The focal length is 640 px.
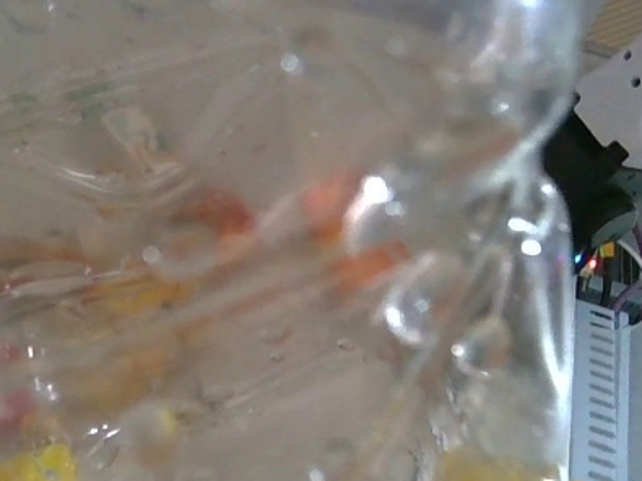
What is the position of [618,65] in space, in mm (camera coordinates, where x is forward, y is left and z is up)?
(397, -176, 104)

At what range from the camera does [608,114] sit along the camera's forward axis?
40.7 cm

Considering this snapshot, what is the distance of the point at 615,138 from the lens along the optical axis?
40.7cm

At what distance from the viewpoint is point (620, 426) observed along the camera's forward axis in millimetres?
469

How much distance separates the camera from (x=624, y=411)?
477 millimetres

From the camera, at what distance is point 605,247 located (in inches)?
21.74

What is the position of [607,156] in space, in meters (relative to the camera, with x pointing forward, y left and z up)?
(0.413, -0.176, 0.052)

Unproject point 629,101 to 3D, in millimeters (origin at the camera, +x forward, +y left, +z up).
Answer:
(397, -183, 83)

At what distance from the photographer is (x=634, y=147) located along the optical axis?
401mm

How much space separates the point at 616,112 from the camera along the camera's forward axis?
403 mm

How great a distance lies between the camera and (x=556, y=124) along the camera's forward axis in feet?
1.440

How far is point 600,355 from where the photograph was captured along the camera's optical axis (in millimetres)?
501
